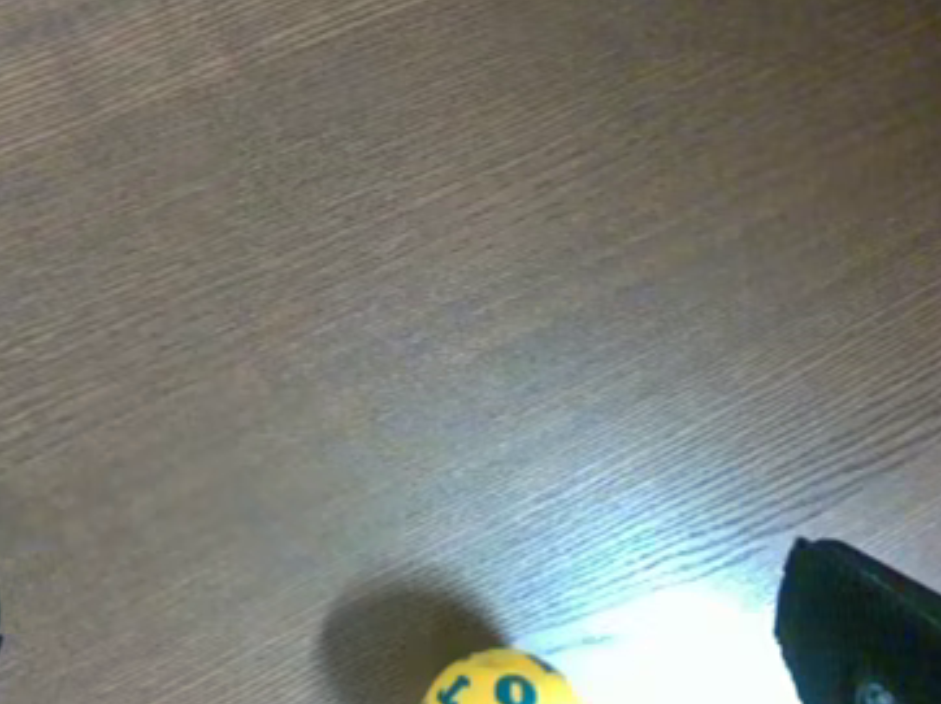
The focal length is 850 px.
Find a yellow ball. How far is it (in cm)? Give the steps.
Pixel: (500, 697)
Opposite edges: (430, 693), (573, 693)
Size in pixels = 573 - 430 = 143 px
Actual size ≈ 4.9 cm
Depth = focal length × actual size / size in pixels = 850 × 4.9 / 143 = 29.1 cm
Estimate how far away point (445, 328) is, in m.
0.343
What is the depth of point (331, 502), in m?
0.328
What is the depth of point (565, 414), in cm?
35.3
